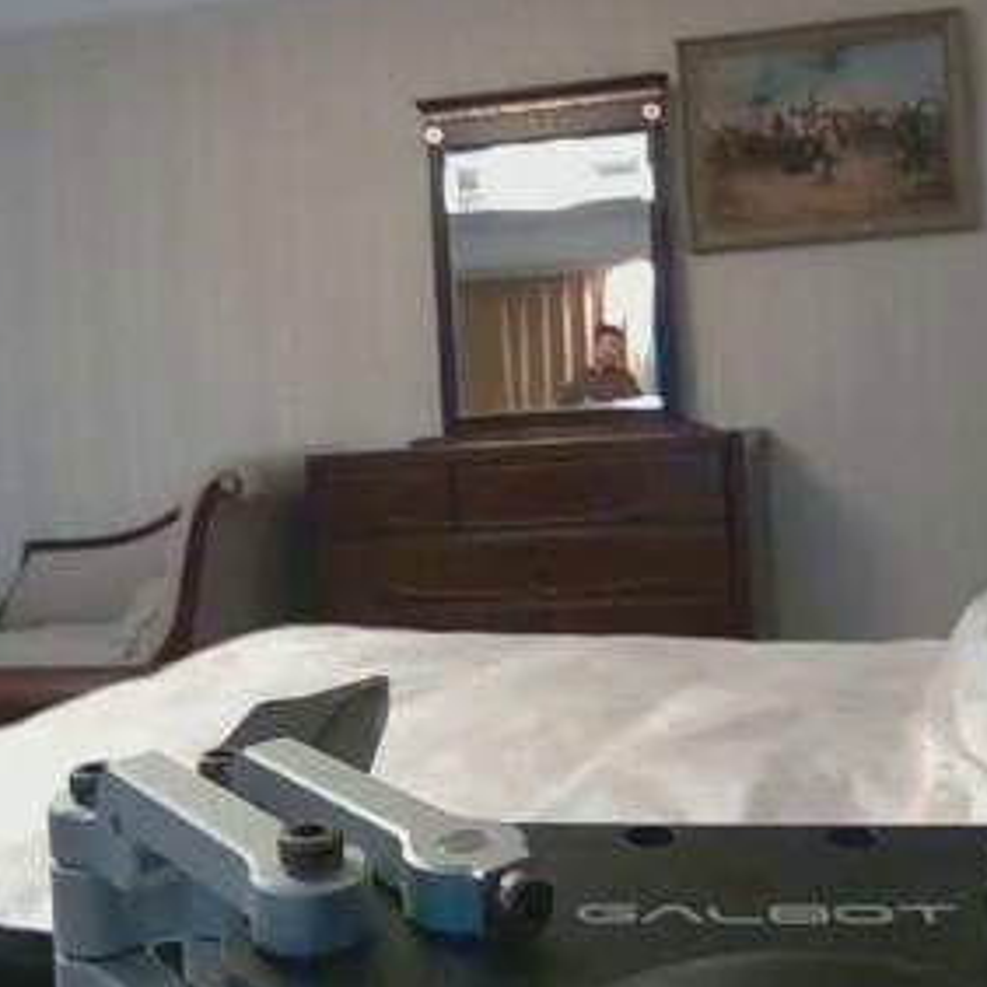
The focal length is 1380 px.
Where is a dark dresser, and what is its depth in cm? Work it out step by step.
Pixel: (624, 530)
Opposite edges: (316, 530), (757, 530)
Size in the image = 757 - 316 = 441 px
True size: about 114.3 cm
Depth = focal length * true size / size in the image = 1380 * 114.3 / 441 = 357.7 cm
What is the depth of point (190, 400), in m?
4.17
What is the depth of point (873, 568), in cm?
374.9
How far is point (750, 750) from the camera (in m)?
1.12
